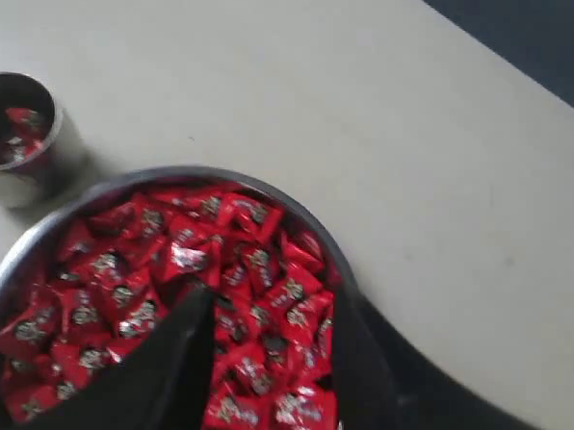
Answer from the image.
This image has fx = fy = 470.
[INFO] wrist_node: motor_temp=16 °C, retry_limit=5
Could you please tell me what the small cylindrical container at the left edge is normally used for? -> A container like that is normally used for holding small items or drinks.
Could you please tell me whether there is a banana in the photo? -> No, there isn't.
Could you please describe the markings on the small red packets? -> The red packets have pale, whitish printed markings on them.
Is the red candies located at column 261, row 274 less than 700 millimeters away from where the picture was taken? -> yes
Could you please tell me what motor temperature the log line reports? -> The log line reports a motor temperature of 16 °C.
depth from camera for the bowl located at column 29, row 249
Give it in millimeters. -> 287 millimeters
